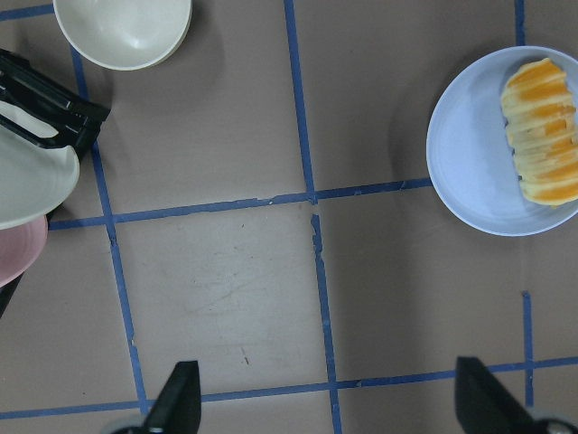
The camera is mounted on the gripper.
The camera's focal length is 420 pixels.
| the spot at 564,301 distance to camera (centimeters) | 50 |
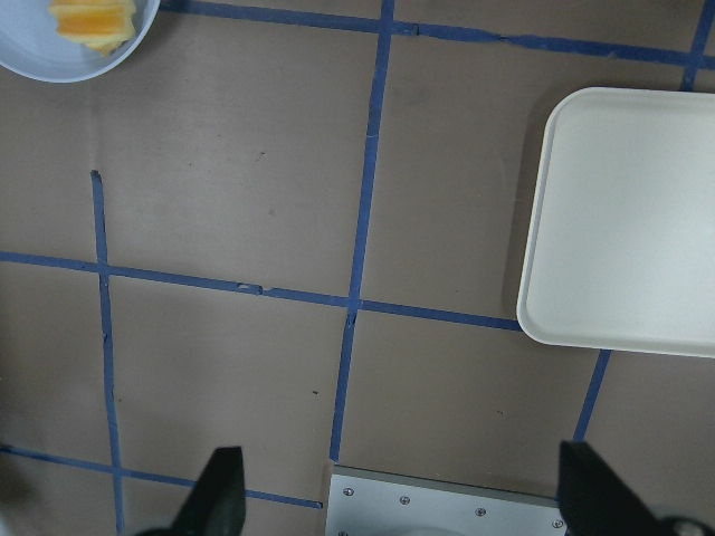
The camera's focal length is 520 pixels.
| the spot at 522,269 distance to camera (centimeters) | 46 |
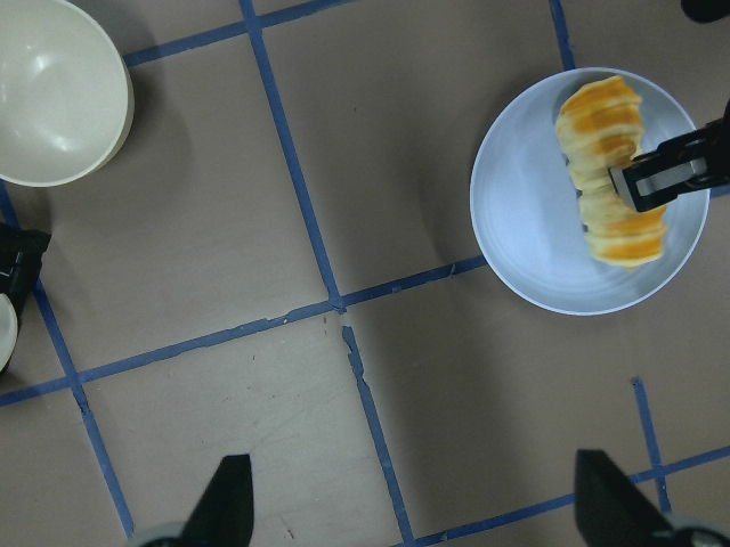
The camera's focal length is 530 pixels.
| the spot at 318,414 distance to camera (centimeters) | 47 |
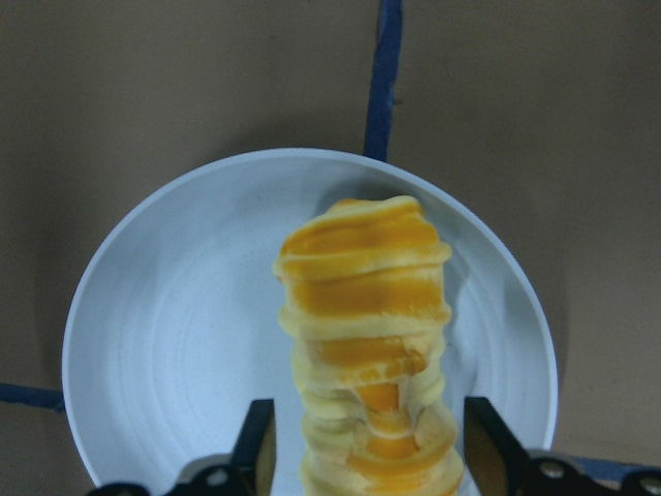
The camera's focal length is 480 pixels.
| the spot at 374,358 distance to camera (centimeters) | 16 |
